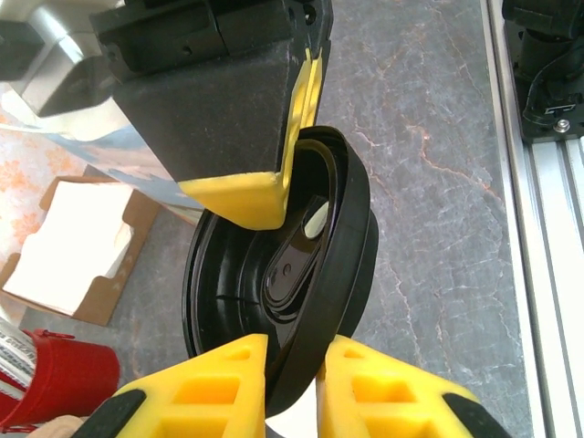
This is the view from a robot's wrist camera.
Not the pixel distance, the real one: how far is the spot at pixel (77, 150) from the spot at pixel (318, 153)? Give it in millimeters. Leave out the unit.

238

Not the pixel distance, the real one: how far is the spot at pixel (540, 148) from the spot at pixel (71, 50)? Give it in millimeters. Leave out the unit.

436

Not the pixel distance, the real one: how far is the spot at pixel (211, 105) from the spot at pixel (572, 150)? Give it in millimeters. Leave out the unit.

421

Distance of the spot at pixel (540, 148) from the lens? Give it in millimeters. Leave out the unit.

385

How far is the spot at pixel (77, 150) from me, looking through this camera? Give it in millimeters. Leave out the unit.

274

So is the spot at pixel (572, 150) further from the camera than 590 millimetres, would you say?

Nope

